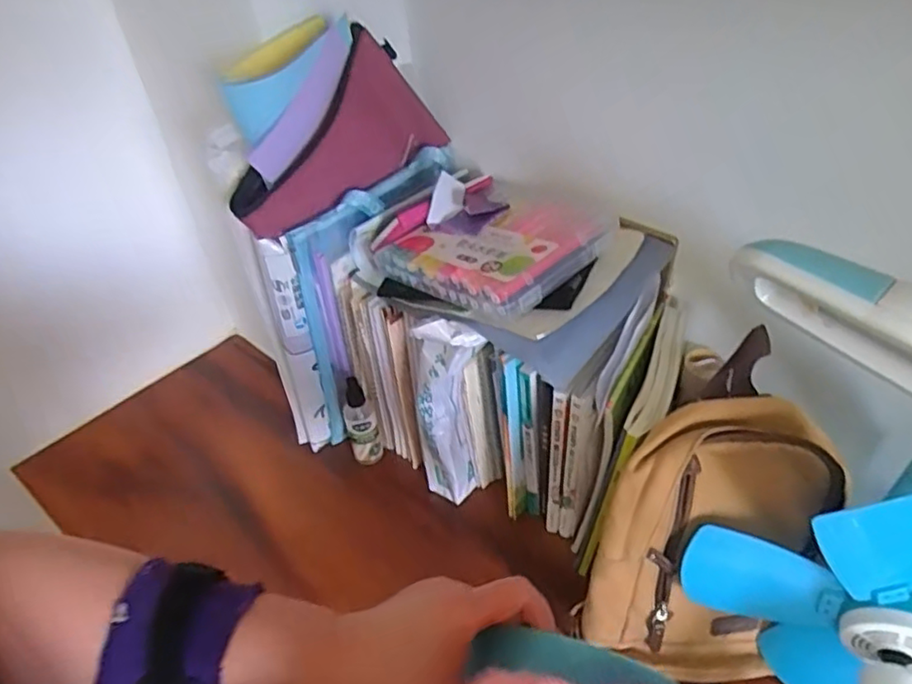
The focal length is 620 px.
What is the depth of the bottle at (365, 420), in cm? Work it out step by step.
Edge pixels: (351, 376), (370, 465)
Actual size: about 11.8 cm
Size in pixels = sqrt((370 - 351)^2 + (465 - 376)^2) = 91 px
Distance from the camera = focal length * actual size / size in pixels = 620 * 11.8 / 91 = 80.4 cm
